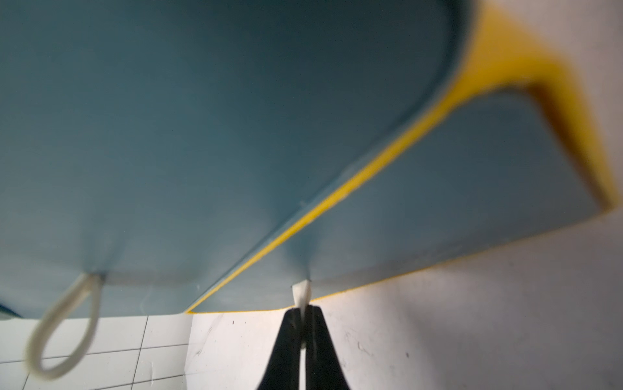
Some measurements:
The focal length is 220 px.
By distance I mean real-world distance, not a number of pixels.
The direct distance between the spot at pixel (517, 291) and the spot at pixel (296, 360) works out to 0.073 m.
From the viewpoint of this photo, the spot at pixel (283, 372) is 0.061 m away.
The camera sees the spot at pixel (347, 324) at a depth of 0.124 m.
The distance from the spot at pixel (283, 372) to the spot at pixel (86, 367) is 0.653 m.
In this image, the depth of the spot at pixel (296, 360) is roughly 0.066 m.
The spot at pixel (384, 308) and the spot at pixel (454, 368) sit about 0.033 m from each other.
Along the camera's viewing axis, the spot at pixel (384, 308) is 0.107 m out.
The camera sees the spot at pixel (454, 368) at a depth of 0.079 m.
